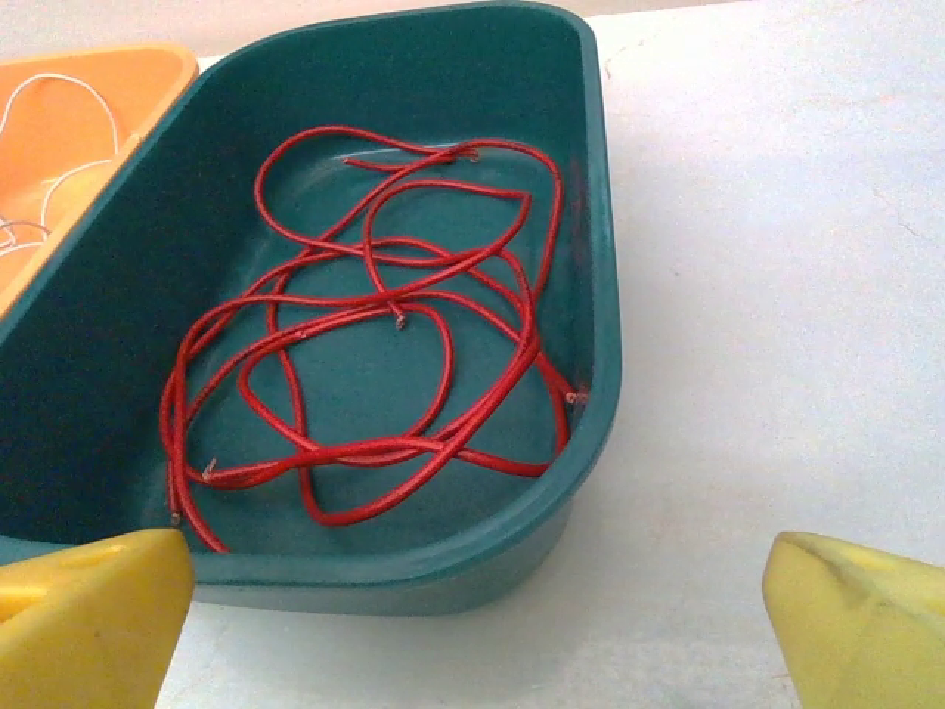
closer_to_gripper the orange plastic tray at (56, 132) vs the dark teal tray at (172, 240): dark teal tray
